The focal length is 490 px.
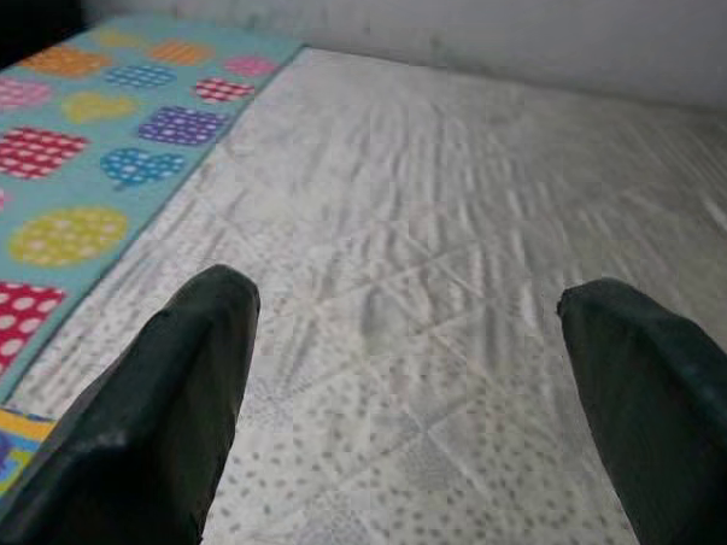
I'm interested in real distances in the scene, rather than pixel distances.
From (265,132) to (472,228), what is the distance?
16.16 inches

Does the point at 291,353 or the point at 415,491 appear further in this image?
the point at 291,353

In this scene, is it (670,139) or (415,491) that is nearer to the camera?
(415,491)

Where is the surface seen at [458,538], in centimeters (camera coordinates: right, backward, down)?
(7.4, -37.9, 20.6)

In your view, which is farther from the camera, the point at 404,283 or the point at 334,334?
the point at 404,283

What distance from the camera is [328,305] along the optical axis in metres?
0.557

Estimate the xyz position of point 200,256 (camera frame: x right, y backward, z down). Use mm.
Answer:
(-198, -600, -20)

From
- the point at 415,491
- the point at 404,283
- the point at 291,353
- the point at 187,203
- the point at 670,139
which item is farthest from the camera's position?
the point at 670,139

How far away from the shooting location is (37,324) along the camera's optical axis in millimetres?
493

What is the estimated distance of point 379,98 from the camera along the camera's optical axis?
3.469 feet

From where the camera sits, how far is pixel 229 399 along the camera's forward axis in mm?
85

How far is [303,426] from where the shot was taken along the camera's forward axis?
0.439 m

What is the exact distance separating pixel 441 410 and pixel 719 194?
781 millimetres

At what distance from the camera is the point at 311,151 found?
835 millimetres

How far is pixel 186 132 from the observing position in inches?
32.98

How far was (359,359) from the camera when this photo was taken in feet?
1.647

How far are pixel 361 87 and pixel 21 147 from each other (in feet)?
2.141

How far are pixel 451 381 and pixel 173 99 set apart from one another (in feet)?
2.485

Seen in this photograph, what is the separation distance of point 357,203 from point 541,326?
314mm

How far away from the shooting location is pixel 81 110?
851mm

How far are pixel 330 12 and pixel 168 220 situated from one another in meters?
0.851

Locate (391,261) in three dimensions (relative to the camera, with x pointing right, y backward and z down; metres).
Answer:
(0.036, -0.631, -0.014)

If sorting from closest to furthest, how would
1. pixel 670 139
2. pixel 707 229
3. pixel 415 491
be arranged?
1. pixel 415 491
2. pixel 707 229
3. pixel 670 139
